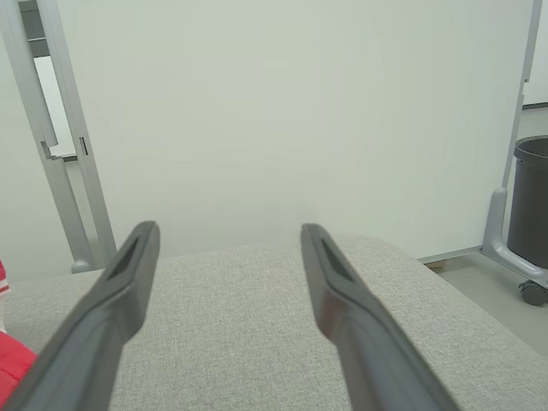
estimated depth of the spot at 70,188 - 0.671 m.
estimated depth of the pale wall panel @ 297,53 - 0.710 m.
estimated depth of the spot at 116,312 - 0.075 m.
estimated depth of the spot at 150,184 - 0.706 m.
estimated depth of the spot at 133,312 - 0.080 m.
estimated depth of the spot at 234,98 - 0.699 m.
